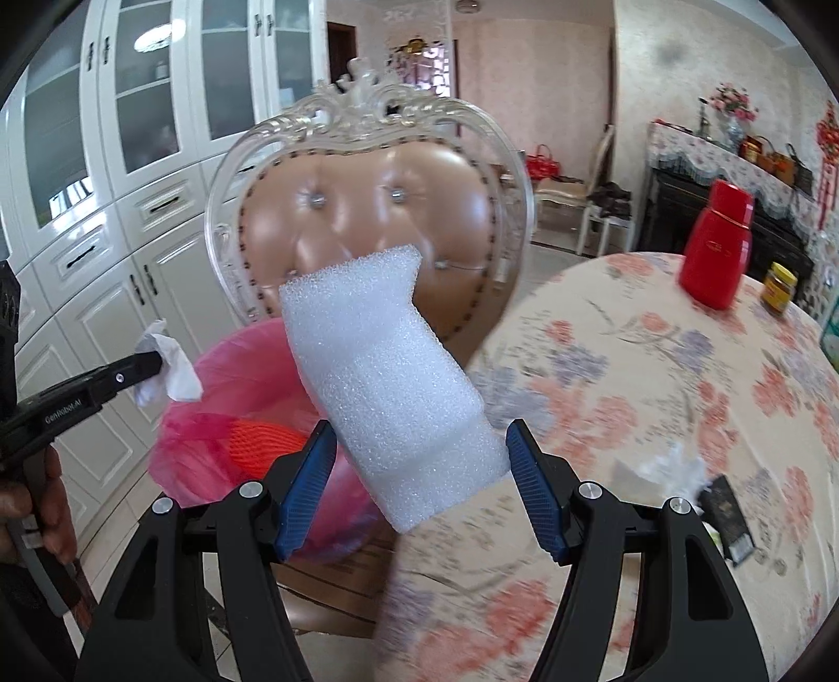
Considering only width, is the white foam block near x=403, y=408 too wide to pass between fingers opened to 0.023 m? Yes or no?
Yes.
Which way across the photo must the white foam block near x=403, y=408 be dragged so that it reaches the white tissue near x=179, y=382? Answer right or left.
left
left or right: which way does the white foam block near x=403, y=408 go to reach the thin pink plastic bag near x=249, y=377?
left
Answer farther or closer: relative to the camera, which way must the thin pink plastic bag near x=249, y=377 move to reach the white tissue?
closer
